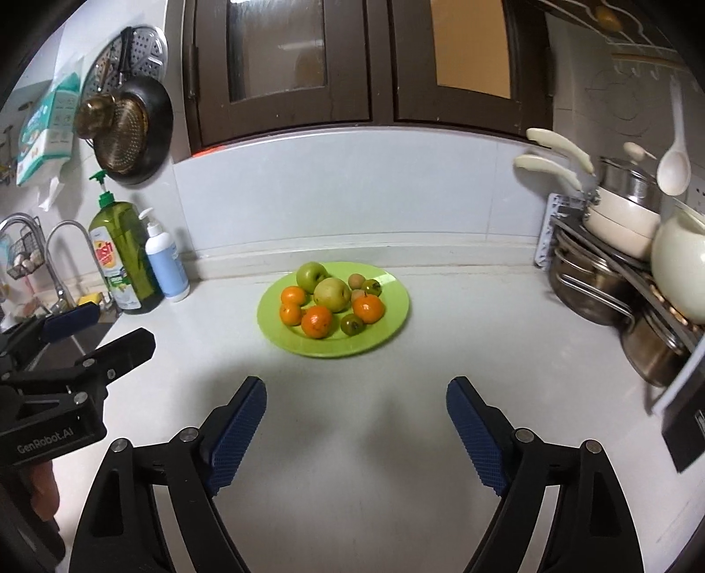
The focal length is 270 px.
Q: Ranking the surface at x=403, y=522 and the surface at x=430, y=300 by distance from the camera, which comes out farther?
A: surface at x=430, y=300
Q: What's the depth to the surface at x=176, y=109 in cm? Number only.
A: 33.6
Q: is the surface at x=247, y=515 nearer to camera compared to the surface at x=231, y=201
Answer yes or no.
A: yes
Q: Measure the surface at x=430, y=300 to the surface at x=348, y=347, straight line. (Unit: cm) Number only.
A: 16.8
Q: Estimate how far from the lens the surface at x=348, y=347 is. (Unit: cm) Number only.
A: 32.3
